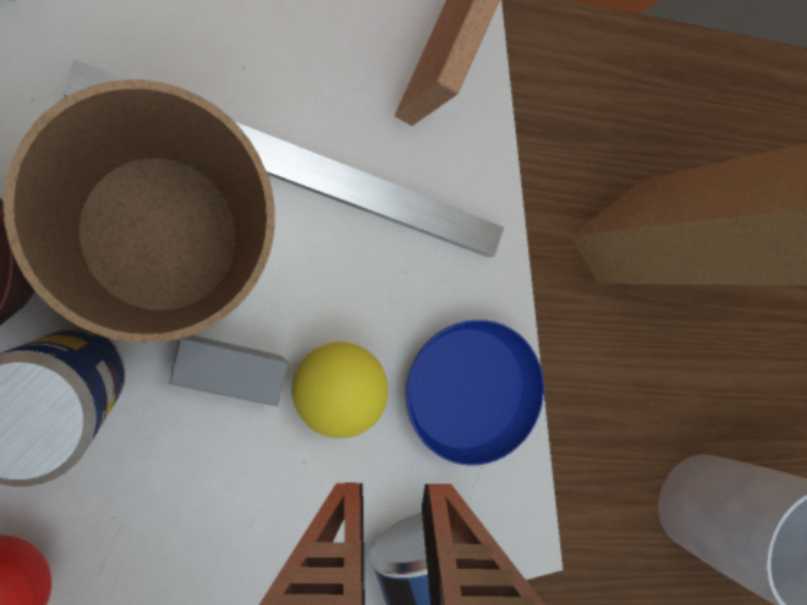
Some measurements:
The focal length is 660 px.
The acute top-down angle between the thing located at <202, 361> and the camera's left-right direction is 15°.
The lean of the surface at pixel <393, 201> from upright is 90°.
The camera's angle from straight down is 19°.
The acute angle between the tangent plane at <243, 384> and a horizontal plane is 0°.
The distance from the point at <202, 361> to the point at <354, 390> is 8.5 centimeters.
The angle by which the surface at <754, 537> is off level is 89°.
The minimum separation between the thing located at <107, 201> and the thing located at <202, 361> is 0.9 centimeters.
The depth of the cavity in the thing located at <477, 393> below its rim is 1.6 centimeters.
